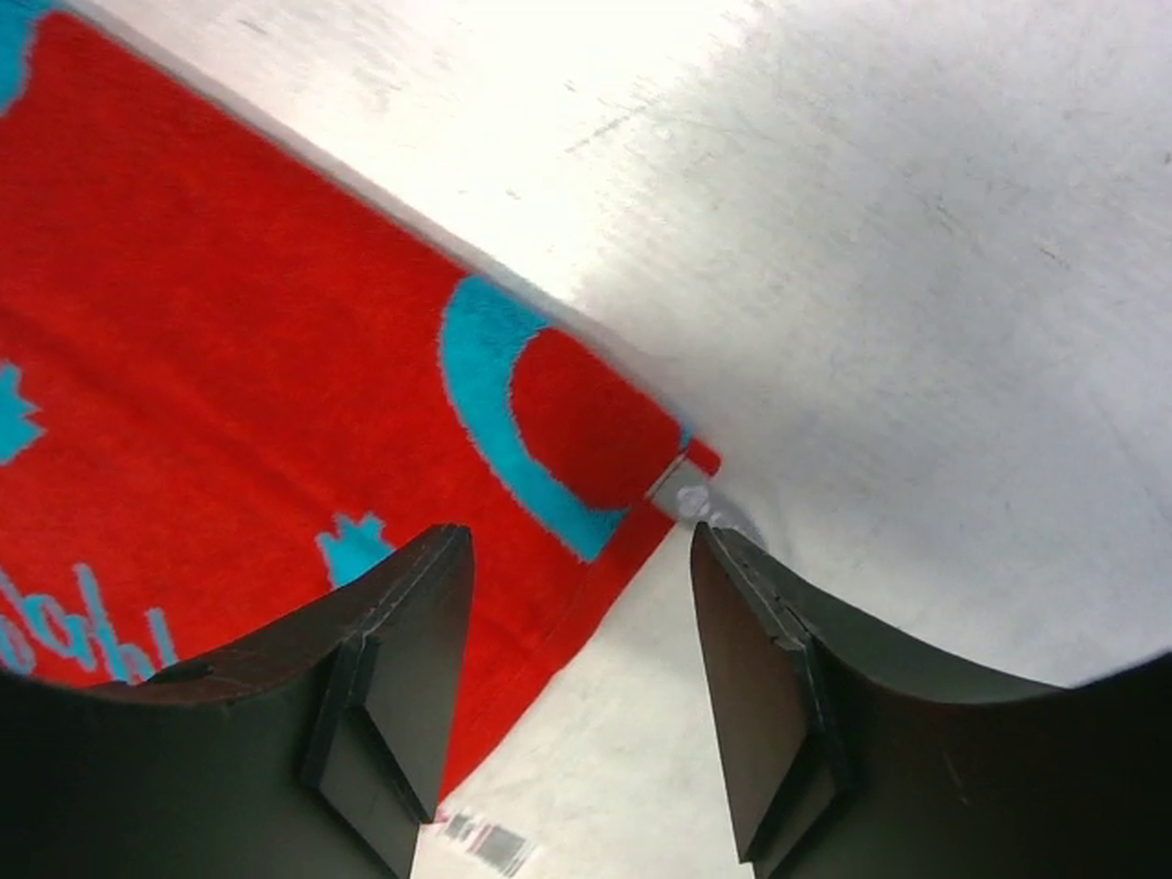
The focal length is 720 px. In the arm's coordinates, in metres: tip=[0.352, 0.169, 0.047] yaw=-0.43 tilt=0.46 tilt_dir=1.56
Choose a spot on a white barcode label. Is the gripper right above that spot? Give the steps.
White barcode label: pixel (499, 846)
Going straight down, the gripper lands at: (599, 446)
Error right in the image ≈ -0.035 m
Error up in the image ≈ -0.173 m
Image right, in the arm's axes = (cos(yaw), sin(yaw)) = (cos(-0.43), sin(-0.43)) = (0.909, -0.417)
Image up, in the arm's axes = (-sin(yaw), cos(yaw)) = (0.417, 0.909)
Move = error right × image right + error up × image up = -0.035 × (0.909, -0.417) + (-0.173) × (0.417, 0.909) = (-0.104, -0.143) m
Target = tip + move = (0.352, 0.169) + (-0.104, -0.143) = (0.248, 0.026) m
Length of the move = √((-0.104)² + (-0.143)²) = 0.177 m
Lined up (within 0.02 m)? 0.177 ≥ 0.02, so no
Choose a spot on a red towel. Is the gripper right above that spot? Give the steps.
Red towel: pixel (259, 385)
Going straight down, the gripper lands at: (599, 446)
Error right in the image ≈ -0.093 m
Error up in the image ≈ 0.009 m
Image right, in the arm's axes = (cos(yaw), sin(yaw)) = (cos(-0.43), sin(-0.43)) = (0.909, -0.417)
Image up, in the arm's axes = (-sin(yaw), cos(yaw)) = (0.417, 0.909)
Move = error right × image right + error up × image up = -0.093 × (0.909, -0.417) + 0.009 × (0.417, 0.909) = (-0.081, 0.047) m
Target = tip + move = (0.352, 0.169) + (-0.081, 0.047) = (0.271, 0.216) m
Length of the move = √((-0.081)² + 0.047²) = 0.094 m
Lined up (within 0.02 m)? 0.094 ≥ 0.02, so no
